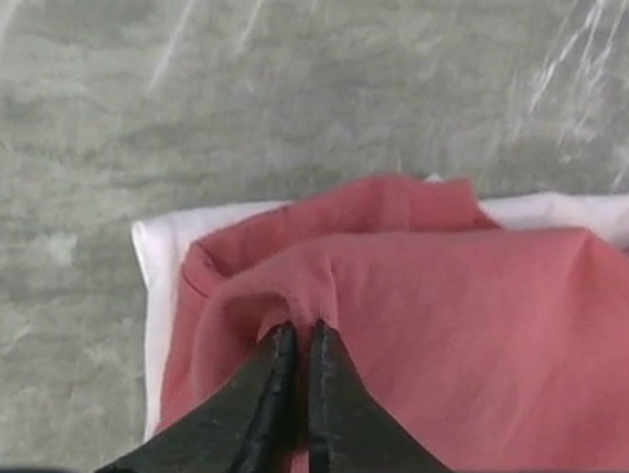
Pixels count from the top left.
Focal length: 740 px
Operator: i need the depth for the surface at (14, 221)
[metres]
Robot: 0.188
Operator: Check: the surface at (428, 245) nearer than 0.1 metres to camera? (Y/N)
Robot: N
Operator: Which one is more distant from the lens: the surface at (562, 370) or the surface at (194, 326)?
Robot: surface at (562, 370)
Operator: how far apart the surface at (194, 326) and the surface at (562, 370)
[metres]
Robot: 0.105
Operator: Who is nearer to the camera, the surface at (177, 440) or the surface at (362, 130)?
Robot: surface at (177, 440)
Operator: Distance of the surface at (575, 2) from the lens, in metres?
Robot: 0.249
